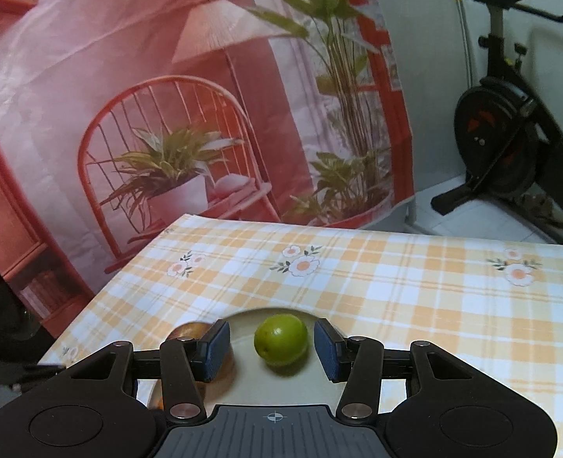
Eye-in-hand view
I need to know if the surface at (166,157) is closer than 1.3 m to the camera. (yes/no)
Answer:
Yes.
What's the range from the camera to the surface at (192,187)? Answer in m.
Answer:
0.646
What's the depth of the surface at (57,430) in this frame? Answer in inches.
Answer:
1.4
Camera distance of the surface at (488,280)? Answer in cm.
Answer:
25.2
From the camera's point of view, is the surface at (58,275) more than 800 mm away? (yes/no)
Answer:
No.
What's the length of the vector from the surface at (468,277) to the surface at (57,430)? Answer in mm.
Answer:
340
